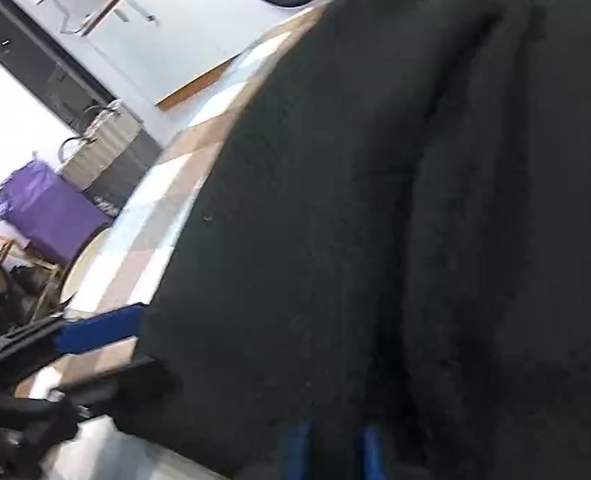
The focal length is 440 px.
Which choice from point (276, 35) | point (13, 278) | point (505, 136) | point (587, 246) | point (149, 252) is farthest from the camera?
point (13, 278)

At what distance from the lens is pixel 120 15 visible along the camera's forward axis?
8.008 feet

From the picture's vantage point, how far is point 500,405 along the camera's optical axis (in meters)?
0.122

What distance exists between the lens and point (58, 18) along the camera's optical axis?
2558mm

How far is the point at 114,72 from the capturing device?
2.830m

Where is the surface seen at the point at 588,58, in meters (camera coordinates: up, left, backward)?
(0.106, -0.149, -0.180)

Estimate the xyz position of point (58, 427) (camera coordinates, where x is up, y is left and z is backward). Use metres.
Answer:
(-0.084, 0.118, -0.175)

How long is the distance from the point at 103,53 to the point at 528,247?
3.275m

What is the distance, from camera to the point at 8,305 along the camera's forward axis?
142.0cm

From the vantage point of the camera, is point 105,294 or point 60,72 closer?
point 105,294

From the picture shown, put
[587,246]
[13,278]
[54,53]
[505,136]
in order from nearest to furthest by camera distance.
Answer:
[587,246] → [505,136] → [13,278] → [54,53]

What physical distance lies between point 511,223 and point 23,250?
1799 millimetres

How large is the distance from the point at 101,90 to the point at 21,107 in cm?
113.2

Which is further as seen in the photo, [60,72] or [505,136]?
[60,72]

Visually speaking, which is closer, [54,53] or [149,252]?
[149,252]

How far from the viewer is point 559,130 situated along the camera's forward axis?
163 millimetres

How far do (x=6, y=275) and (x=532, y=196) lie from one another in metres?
1.746

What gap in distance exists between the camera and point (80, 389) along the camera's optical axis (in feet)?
0.638

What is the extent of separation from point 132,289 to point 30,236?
1.369 metres

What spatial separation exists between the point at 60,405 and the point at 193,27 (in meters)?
2.648

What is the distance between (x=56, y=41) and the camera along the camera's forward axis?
2.574 m

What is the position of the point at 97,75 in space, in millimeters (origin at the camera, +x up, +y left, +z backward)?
(1238, 1407, -2755)

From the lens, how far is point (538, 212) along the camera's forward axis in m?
0.147
